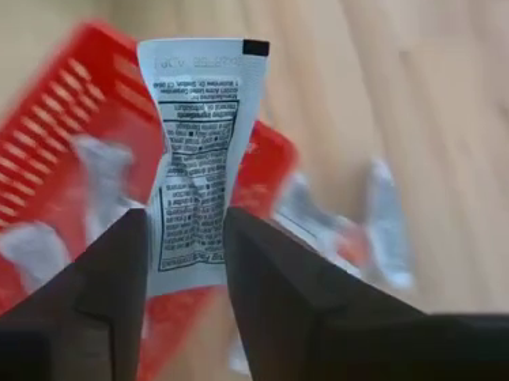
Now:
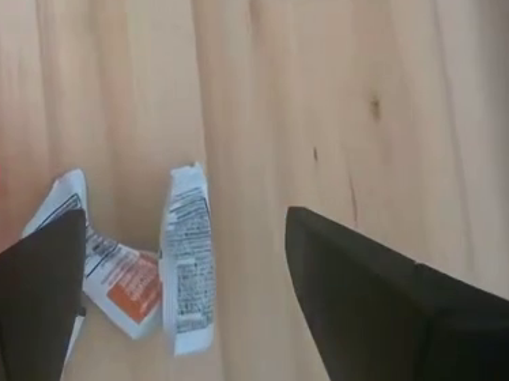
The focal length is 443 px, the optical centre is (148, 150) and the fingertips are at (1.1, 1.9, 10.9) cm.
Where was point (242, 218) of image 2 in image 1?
[419, 197]
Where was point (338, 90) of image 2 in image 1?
[474, 105]
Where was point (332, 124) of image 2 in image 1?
[474, 128]
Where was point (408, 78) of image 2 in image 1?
out of view
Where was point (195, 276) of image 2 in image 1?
[394, 236]
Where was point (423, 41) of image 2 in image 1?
out of view
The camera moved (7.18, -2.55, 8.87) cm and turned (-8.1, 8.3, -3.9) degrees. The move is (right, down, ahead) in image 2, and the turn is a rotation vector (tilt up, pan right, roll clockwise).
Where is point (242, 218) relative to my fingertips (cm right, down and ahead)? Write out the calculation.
Same point in image 1: (419, 197)
Lens distortion: small
Without the rotation = (419, 197) rotated by (8.1, -8.3, 3.9) degrees = (335, 148)
Disparity in x = 335 − 242 = 93 px
Pixels from centre = 335 − 148 = 187 px
Depth = (focal length × move right − pixels from centre × move ahead) / disparity = (443 × 7.18 − 187 × 8.87) / 93 = (3180.74 − 1658.69) / 93 = 1522.05 / 93 = 16.4 cm
Right of the camera = (x − centre x) × depth / focal length = (242 − 148) × 16.4 / 443 = 3.5 cm
Down from the camera = (y − centre y) × depth / focal length = (218 − 150) × 16.4 / 443 = 2.5 cm
From the fingertips = (right, down, depth) − fingertips = (3.5, 2.5, 16.4) − (1.1, 1.9, 10.9) = (2.4, 0.6, 5.5) cm
Between the fingers? no
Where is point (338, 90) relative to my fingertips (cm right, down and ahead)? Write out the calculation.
Same point in image 1: (474, 105)
Lens distortion: too large to triangulate
Estimated depth ≈ 16.5 cm
Right of the camera = (x − centre x) × depth / focal length = (338 − 148) × 16.5 / 443 = 7.1 cm
Down from the camera = (y − centre y) × depth / focal length = (90 − 150) × 16.5 / 443 = -2.2 cm
From the fingertips = (right, down, depth) − fingertips = (7.1, -2.2, 16.5) − (1.1, 1.9, 10.9) = (6.0, -4.1, 5.6) cm
Between the fingers? no
